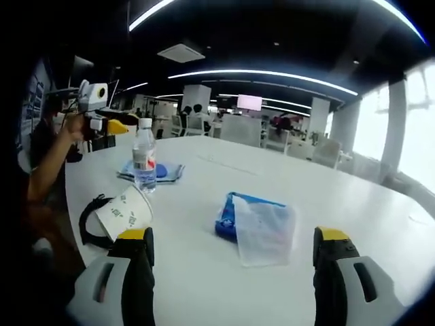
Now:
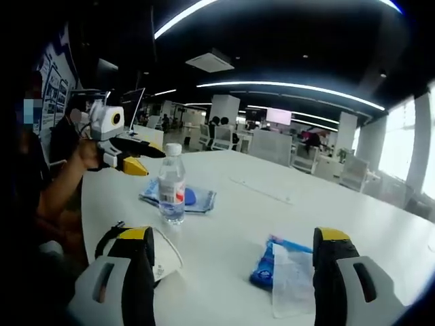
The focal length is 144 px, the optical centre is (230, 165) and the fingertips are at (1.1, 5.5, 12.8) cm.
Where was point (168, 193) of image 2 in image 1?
[141, 161]
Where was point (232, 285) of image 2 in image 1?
[198, 238]
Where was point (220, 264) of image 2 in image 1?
[188, 220]
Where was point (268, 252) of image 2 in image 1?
[228, 203]
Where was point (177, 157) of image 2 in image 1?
[148, 129]
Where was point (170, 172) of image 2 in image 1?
[142, 143]
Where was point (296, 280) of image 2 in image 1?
[258, 229]
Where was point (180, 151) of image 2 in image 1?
[150, 123]
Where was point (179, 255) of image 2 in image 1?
[150, 208]
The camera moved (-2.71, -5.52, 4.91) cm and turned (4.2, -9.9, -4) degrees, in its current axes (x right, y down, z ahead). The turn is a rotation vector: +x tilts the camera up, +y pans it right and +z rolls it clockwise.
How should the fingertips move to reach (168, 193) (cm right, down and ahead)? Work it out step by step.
Match in image 1: (141, 161)
Lens distortion: too large to triangulate
Depth ≈ 25.8 cm
Right of the camera ≈ -12.0 cm
Down from the camera ≈ 5.5 cm
Offset = (right, down, depth) - fingertips = (-12.0, 5.5, 25.8) - (1.1, 5.5, 12.8) = (-13.1, 0.0, 13.0) cm
Between the fingers? no
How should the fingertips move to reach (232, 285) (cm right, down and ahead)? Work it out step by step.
Match in image 1: (198, 238)
Lens distortion: too large to triangulate
Depth ≈ 17.1 cm
Right of the camera ≈ 0.3 cm
Down from the camera ≈ 19.3 cm
Offset = (right, down, depth) - fingertips = (0.3, 19.3, 17.1) - (1.1, 5.5, 12.8) = (-0.8, 13.8, 4.3) cm
Between the fingers? no
